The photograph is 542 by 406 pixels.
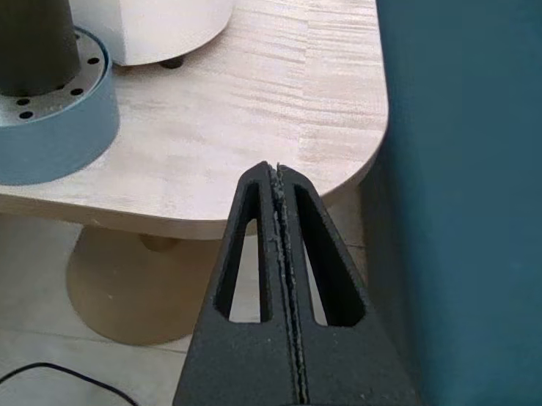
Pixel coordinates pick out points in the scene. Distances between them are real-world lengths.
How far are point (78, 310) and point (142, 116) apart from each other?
0.813 meters

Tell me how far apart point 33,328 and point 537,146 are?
1.052 meters

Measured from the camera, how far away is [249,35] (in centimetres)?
43.6

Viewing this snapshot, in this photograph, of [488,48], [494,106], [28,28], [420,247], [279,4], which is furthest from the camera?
[488,48]

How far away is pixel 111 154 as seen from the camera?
0.322m

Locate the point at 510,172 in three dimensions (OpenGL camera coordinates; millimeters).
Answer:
(378, 49, -788)

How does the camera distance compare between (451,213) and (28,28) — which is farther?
(451,213)

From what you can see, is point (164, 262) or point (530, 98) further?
point (164, 262)

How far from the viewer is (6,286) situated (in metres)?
1.064

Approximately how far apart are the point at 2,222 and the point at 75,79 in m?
1.057

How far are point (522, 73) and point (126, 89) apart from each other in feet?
2.847

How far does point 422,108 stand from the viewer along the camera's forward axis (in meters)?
0.878

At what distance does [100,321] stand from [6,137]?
32.85 inches

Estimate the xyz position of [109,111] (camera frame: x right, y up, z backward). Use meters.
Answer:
(-0.111, 0.063, -0.316)

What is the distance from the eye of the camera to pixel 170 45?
1.206 ft

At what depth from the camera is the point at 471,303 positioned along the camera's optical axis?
2.063ft

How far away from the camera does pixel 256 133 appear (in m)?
0.350

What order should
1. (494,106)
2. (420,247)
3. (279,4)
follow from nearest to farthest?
(279,4), (420,247), (494,106)

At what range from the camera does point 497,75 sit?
0.961 metres

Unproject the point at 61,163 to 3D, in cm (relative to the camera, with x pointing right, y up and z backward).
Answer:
(-13.6, 2.6, -29.7)

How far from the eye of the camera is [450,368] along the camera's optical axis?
585 millimetres

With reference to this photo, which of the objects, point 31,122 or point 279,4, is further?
point 279,4

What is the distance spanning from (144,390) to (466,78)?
0.887 meters
